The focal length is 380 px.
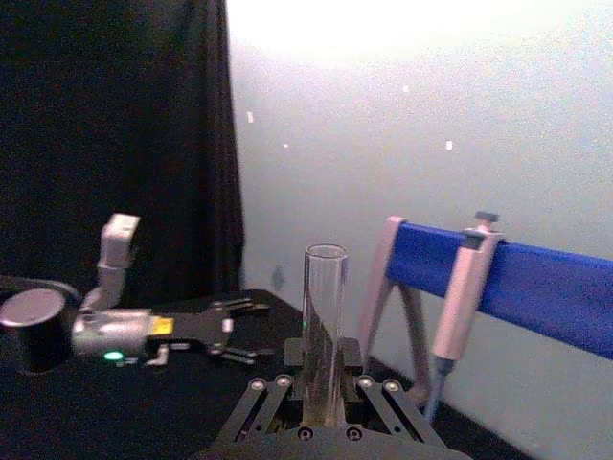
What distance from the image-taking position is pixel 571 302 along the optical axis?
284 mm

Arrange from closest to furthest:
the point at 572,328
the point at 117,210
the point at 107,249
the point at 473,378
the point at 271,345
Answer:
the point at 572,328 → the point at 107,249 → the point at 473,378 → the point at 271,345 → the point at 117,210

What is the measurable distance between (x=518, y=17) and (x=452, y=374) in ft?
1.46

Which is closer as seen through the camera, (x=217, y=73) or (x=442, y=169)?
(x=442, y=169)

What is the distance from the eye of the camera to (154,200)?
1014 millimetres

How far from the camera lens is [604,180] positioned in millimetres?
355

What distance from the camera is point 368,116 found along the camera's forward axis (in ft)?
2.02

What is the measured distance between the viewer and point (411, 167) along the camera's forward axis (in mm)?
552

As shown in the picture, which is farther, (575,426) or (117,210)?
(117,210)

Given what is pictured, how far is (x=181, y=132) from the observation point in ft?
3.34

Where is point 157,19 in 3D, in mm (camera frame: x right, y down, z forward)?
(-371, -533, 945)

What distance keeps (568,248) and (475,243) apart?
140 millimetres

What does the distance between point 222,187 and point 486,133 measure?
758mm

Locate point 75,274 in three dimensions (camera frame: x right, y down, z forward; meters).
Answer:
(-0.580, 0.112, 0.949)

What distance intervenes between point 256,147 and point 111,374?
23.87 inches

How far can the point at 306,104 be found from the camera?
76.1 cm

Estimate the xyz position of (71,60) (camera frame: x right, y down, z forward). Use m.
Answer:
(-0.544, -0.396, 0.873)

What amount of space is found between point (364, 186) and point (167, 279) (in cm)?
68.2

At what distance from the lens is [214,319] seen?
1.541 feet

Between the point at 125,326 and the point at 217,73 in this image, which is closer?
the point at 125,326

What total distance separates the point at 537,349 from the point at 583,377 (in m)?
0.05

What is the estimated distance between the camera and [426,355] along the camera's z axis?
0.52 meters

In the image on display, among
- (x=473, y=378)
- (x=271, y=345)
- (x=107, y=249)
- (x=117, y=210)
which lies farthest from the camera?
(x=117, y=210)
